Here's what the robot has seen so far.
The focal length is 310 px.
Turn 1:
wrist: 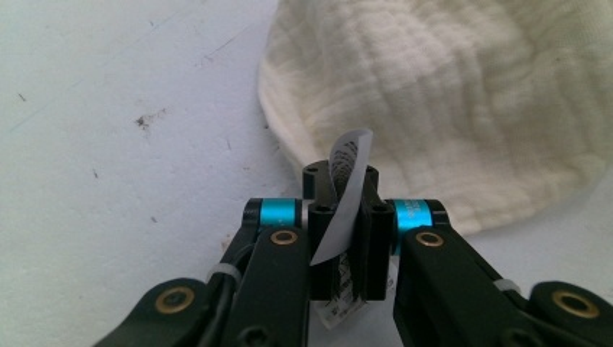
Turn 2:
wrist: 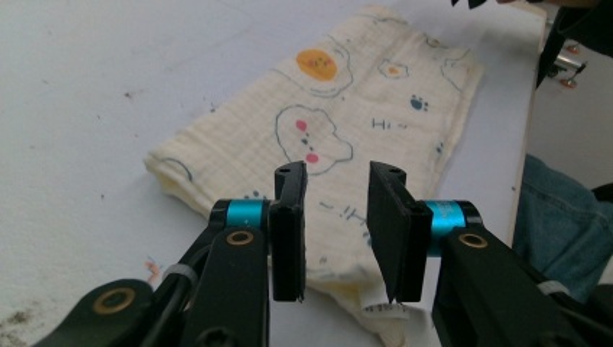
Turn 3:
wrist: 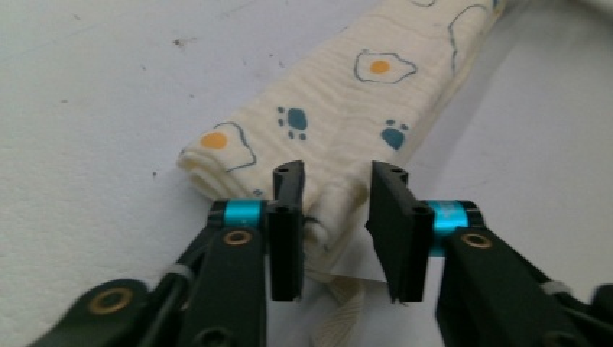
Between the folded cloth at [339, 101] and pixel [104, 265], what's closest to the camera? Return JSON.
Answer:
{"estimate": "pixel [104, 265]"}
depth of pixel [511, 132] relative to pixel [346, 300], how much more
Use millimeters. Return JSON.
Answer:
{"estimate_mm": 71}
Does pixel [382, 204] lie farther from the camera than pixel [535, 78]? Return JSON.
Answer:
{"estimate": false}
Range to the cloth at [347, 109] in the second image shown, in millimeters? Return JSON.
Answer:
{"estimate_mm": 231}
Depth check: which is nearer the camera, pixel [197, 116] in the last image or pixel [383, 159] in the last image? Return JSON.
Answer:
{"estimate": "pixel [383, 159] in the last image"}
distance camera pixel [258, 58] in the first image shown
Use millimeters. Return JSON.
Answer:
{"estimate_mm": 144}
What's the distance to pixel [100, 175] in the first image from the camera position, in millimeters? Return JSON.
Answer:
{"estimate_mm": 121}
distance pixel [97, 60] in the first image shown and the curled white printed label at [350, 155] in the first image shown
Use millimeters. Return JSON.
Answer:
{"estimate_mm": 136}
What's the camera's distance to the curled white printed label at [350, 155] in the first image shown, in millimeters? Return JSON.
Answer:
{"estimate_mm": 81}
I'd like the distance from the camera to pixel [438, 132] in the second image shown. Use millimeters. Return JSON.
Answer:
{"estimate_mm": 239}
